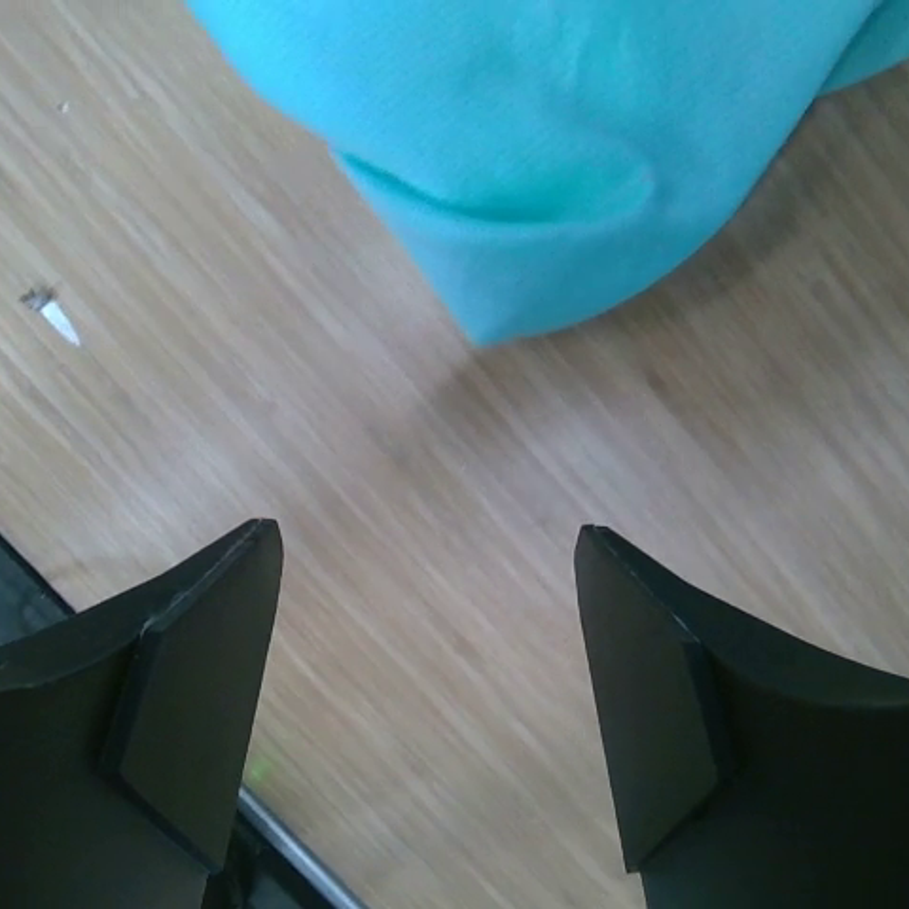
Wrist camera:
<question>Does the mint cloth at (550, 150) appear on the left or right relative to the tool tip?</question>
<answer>Right.</answer>
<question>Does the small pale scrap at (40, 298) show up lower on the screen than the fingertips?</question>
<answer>No.</answer>
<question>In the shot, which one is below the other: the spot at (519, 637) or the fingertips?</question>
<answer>The spot at (519, 637).</answer>
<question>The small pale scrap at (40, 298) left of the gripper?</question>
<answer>Yes.</answer>
